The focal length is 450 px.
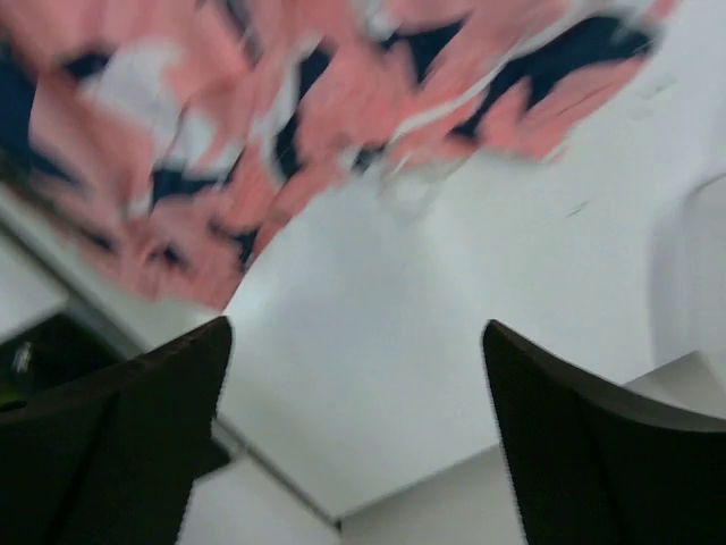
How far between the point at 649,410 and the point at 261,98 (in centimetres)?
24.5

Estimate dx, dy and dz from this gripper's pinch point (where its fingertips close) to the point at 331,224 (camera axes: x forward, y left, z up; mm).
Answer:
(155, 22, 50)

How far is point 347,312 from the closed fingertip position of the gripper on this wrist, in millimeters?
197

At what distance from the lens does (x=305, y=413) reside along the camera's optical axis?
39.2 centimetres

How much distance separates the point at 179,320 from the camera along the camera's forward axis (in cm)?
32.0

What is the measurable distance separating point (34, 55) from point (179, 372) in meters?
0.214

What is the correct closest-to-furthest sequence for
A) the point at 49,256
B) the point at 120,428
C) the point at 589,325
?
the point at 120,428
the point at 49,256
the point at 589,325

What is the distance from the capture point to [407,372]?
0.390 m

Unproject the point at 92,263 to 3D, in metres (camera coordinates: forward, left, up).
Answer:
(0.277, 0.176, 0.003)

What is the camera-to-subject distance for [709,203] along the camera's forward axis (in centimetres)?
35.1

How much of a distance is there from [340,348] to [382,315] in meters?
0.045

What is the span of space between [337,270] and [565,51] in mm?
204

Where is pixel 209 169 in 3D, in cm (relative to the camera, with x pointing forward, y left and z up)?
(26.7, 9.8, 6.0)

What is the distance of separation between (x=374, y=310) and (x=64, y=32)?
9.93 inches

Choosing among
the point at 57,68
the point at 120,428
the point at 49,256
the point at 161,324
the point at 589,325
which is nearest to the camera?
the point at 120,428

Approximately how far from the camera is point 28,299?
0.931ft

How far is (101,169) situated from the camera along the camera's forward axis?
253mm

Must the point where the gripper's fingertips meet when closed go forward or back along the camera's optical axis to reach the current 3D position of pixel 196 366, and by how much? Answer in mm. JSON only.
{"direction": "back", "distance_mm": 30}

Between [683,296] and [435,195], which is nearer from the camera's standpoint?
[435,195]

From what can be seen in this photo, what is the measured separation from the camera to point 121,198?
0.264 metres

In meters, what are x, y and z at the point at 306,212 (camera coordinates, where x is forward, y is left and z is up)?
(0.297, 0.044, 0.037)

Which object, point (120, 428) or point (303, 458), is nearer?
point (120, 428)

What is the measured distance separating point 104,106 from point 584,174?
1.025ft

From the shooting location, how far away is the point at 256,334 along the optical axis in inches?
13.34

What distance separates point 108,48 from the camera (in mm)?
228

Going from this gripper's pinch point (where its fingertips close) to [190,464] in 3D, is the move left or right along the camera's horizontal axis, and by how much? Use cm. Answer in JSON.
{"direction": "left", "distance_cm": 4.2}

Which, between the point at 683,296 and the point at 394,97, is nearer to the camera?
the point at 394,97
